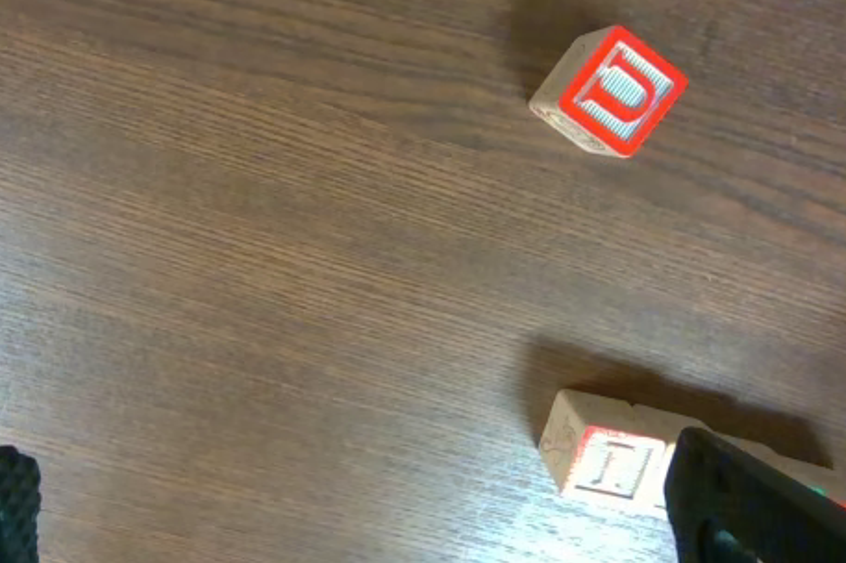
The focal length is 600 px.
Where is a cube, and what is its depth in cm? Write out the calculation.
Location: (611, 89)
Edges: (563, 58), (653, 127)
Apparent span = sqrt((653 - 563)^2 + (127 - 58)^2) = 113 px
Actual span ≈ 3.7 cm
Depth = focal length * actual span / apparent span = 600 * 3.7 / 113 = 19.6 cm
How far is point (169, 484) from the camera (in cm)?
25.5
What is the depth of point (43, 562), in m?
0.266
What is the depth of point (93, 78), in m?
0.217
